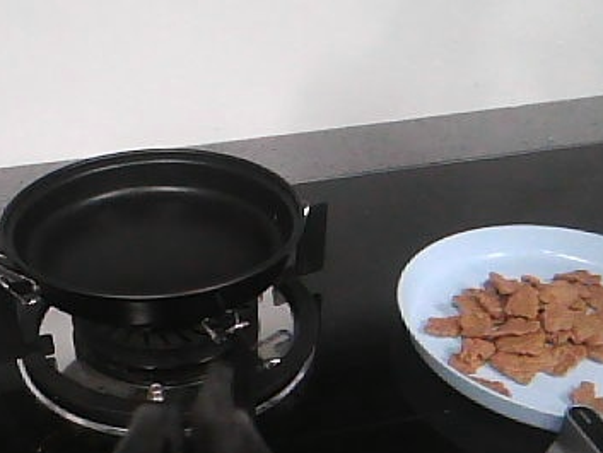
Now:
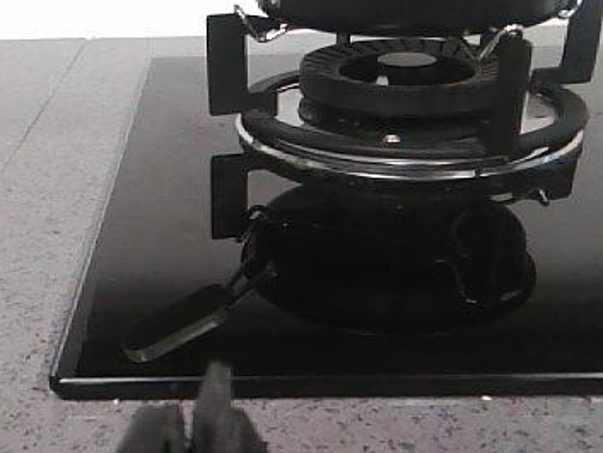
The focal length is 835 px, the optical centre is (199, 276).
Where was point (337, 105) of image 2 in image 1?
[107, 354]
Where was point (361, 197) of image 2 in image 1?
out of view
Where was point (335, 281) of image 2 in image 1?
out of view
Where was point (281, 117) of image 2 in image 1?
[58, 355]
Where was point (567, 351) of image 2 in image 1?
out of view
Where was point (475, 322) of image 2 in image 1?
out of view
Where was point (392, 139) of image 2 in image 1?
[157, 392]
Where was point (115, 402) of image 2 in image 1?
out of view
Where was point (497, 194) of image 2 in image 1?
hidden
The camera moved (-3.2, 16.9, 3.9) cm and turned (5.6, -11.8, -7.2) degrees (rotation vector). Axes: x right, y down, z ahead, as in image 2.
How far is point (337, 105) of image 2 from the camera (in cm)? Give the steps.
Same point in image 1: (107, 354)
Lens distortion: small
Corrected for the turn = (107, 354) rotated by (-5.6, 11.8, 7.2) degrees = (265, 436)
Shift in y = 436 − 105 = 331 px
Pixels from centre = 436 − 276 = 160 px
Depth = (focal length × move down − pixels from centre × move ahead) ÷ shift = (835 × 16.9 − 160 × 3.9) ÷ 331 = (14111.5 − 624) ÷ 331 = 13487.5 ÷ 331 = 40.7 cm
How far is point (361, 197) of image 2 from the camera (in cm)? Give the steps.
Same point in image 1: out of view, so can't triangulate
Estimated depth ≈ 36.4 cm
